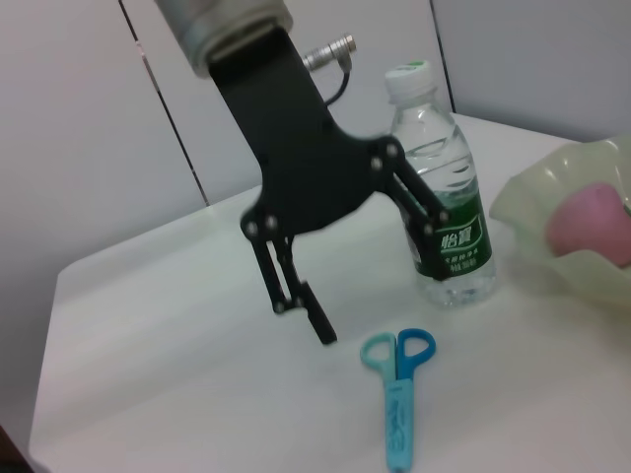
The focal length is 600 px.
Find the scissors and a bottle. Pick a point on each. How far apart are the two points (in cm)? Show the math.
Scissors: at (397, 369), depth ≈ 40.6 cm
Bottle: at (432, 140), depth ≈ 40.5 cm
Gap in the image plane ≈ 15.7 cm
Depth gap = 40.6 − 40.5 = 0.1 cm
Total distance = √(gap in the image plane² + depth gap²) = √(15.7² + 0.1²) = 15.7 cm
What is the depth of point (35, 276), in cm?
81.7
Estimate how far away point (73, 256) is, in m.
0.83
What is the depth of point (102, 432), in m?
0.45
